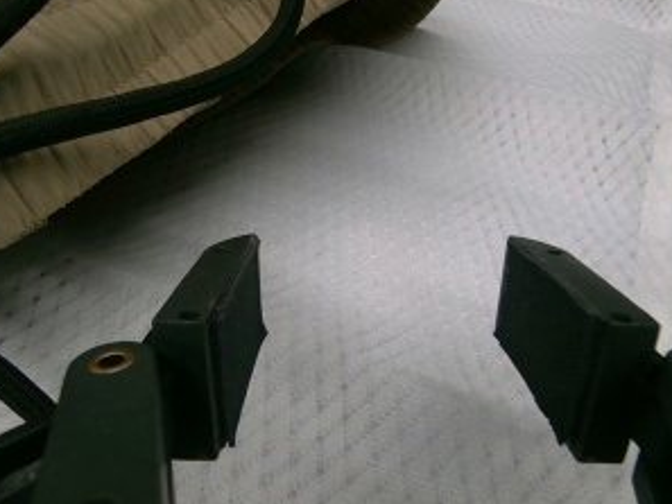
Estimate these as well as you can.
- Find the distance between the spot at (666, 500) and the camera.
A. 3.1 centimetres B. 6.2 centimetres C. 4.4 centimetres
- B
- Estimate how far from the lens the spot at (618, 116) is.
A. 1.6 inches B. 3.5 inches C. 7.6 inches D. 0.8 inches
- C
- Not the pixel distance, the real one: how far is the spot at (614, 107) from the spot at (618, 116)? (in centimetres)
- 0.5 centimetres.
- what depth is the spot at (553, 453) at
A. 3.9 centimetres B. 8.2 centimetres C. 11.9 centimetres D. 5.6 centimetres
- C
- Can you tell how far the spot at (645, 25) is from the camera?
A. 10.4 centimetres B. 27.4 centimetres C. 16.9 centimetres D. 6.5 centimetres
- B
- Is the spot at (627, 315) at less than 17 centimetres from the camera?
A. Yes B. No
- A
